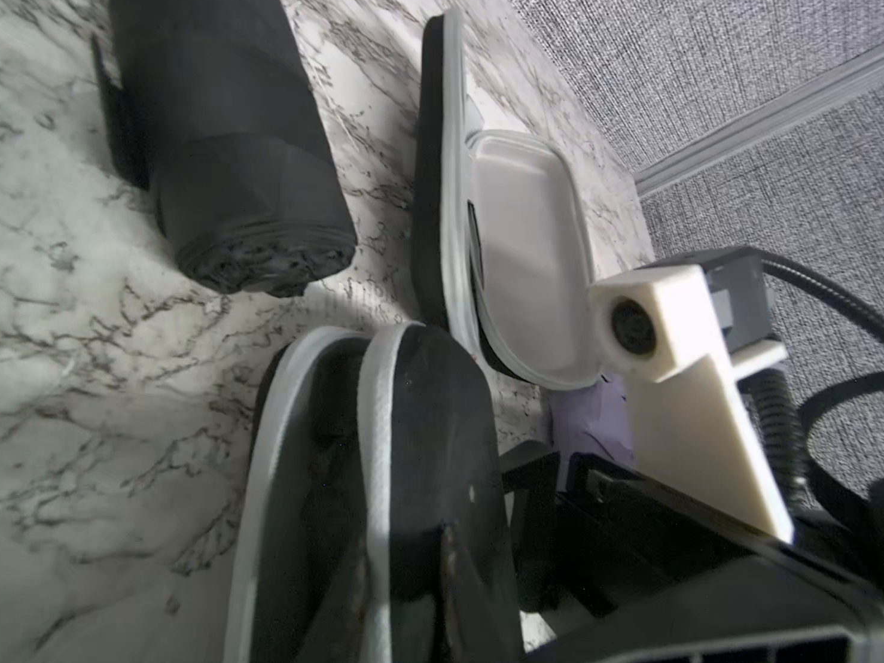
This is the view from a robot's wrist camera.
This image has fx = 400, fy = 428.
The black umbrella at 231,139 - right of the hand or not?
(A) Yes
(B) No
B

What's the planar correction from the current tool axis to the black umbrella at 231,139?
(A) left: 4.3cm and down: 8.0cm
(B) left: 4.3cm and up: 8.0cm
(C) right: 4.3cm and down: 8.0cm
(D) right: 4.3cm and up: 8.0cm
B

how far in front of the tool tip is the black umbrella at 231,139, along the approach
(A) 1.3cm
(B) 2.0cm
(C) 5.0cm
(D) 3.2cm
C

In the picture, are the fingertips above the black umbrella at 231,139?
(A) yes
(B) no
B

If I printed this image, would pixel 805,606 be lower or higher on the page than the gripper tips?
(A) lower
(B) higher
A

